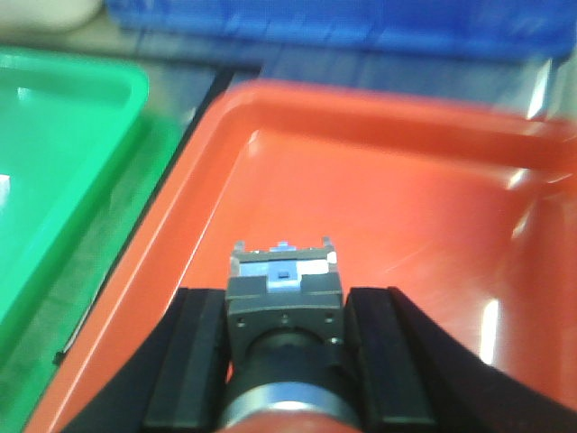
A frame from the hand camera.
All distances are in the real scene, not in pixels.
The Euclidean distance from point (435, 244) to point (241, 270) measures 0.174 meters.
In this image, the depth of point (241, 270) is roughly 0.117 meters.
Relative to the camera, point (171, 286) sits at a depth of 0.276 meters.
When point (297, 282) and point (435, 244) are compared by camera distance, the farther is point (435, 244).
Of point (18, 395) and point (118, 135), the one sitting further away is point (118, 135).
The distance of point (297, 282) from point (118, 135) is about 0.251 meters.
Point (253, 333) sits 0.104 meters from the camera.
